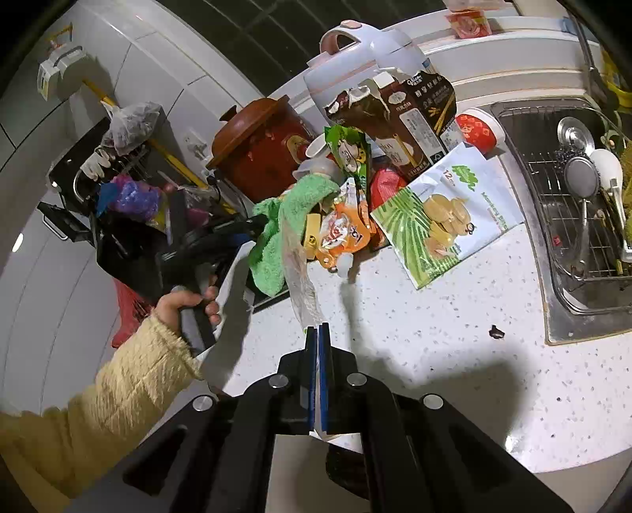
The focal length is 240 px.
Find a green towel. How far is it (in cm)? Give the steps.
Location: (310, 189)
Opposite edges: (252, 274), (310, 174)
Apparent span = √((310 − 252)² + (274 − 174)²) = 116 px
Physical span ≈ 16.8 cm
Depth = focal length × physical span / apparent span = 240 × 16.8 / 116 = 34.8 cm
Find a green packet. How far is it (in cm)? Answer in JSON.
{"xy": [347, 143], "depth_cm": 26.6}
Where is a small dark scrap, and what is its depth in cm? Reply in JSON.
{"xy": [494, 332], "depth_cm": 14.7}
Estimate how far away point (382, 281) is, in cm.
24.4
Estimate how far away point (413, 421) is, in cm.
6.3
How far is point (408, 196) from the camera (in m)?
0.23
